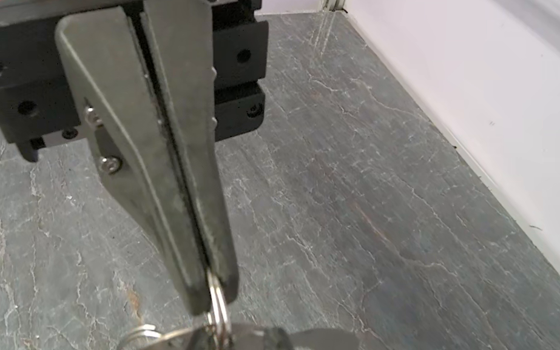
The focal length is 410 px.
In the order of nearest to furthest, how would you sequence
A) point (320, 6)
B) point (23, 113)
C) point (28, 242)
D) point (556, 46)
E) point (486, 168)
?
point (23, 113), point (28, 242), point (556, 46), point (486, 168), point (320, 6)

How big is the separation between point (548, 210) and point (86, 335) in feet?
1.740

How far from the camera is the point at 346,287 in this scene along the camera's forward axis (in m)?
0.439

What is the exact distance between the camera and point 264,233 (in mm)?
453

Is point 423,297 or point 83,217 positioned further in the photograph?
point 423,297

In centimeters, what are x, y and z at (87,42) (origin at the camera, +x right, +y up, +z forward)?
(-5.5, 3.6, 10.9)

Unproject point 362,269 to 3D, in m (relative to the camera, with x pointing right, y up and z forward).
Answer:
(0.084, -0.089, 0.456)

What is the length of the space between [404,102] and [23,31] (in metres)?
0.609

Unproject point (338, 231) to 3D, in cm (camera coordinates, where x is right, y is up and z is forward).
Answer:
(6.3, -5.6, 47.7)

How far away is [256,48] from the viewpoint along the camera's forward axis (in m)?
0.164

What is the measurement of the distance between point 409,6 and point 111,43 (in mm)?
658

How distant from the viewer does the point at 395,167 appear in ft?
1.835

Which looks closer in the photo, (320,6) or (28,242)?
(28,242)

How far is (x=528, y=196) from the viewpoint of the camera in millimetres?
559

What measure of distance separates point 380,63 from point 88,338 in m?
0.574

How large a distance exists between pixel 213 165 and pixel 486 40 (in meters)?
0.575

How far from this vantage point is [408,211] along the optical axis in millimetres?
517

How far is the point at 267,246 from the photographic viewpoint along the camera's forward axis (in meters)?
0.445

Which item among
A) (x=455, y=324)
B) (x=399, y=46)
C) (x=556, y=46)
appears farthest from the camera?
(x=399, y=46)

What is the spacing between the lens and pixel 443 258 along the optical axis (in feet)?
1.601

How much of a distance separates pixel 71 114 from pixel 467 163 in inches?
22.03

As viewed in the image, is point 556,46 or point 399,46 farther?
point 399,46

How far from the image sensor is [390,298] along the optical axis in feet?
1.452
